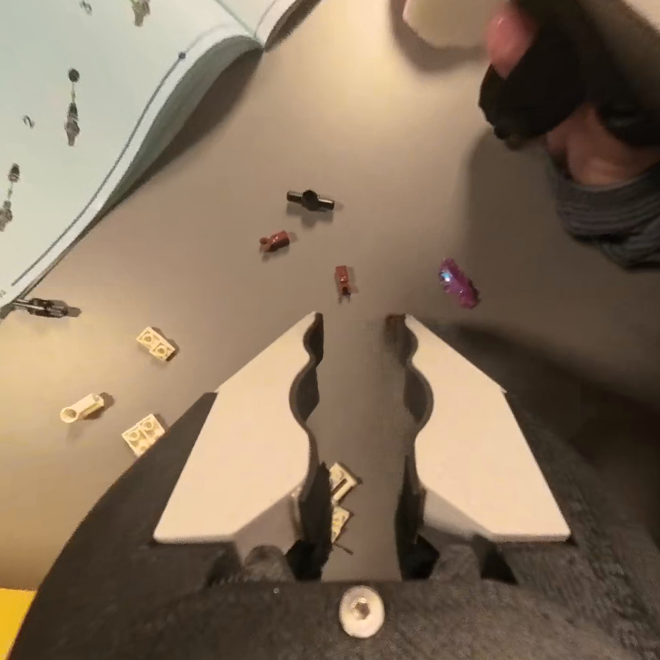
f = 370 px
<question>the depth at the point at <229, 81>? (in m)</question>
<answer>0.204 m</answer>
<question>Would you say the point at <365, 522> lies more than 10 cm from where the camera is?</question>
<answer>yes</answer>
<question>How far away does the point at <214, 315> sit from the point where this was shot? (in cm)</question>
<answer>19.4 cm</answer>
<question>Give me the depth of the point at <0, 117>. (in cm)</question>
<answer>20.2 cm</answer>
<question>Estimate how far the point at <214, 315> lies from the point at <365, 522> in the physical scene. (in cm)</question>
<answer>12.9 cm</answer>
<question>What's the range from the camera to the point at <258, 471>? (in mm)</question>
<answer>74 mm</answer>
